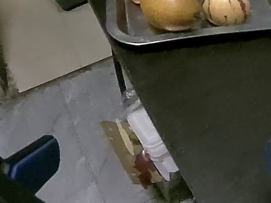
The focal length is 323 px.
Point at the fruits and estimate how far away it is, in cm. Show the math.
Position in the image: (171, 2)
Opposite edges: (140, 8), (198, 0)
Apparent size = √((198 - 140)² + (8 - 0)²) = 59 px
Real size ≈ 5.7 cm
Distance from the camera = focal length · real size / apparent size = 323 · 5.7 / 59 = 31.2 cm
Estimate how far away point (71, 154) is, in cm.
104.0
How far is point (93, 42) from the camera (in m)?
1.373
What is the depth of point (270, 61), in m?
0.308
